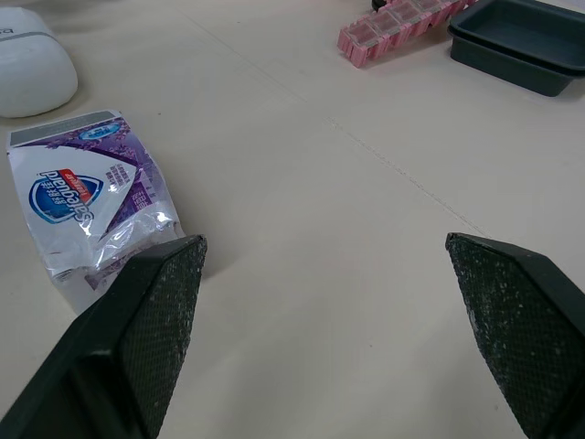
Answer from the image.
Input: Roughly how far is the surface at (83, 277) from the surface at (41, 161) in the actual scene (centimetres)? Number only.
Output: 7.6
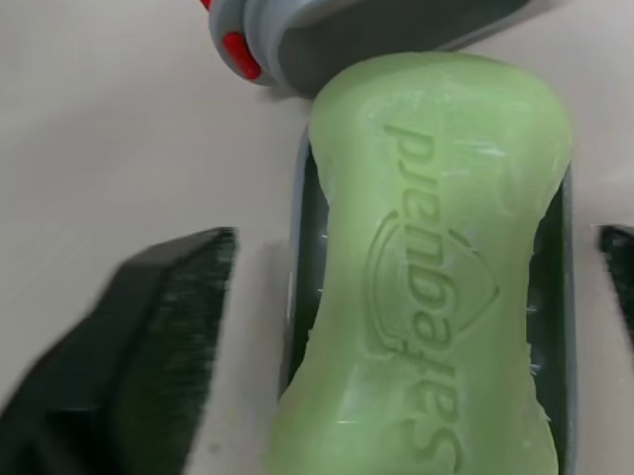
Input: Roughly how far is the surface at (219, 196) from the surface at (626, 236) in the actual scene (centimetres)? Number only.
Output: 8.4
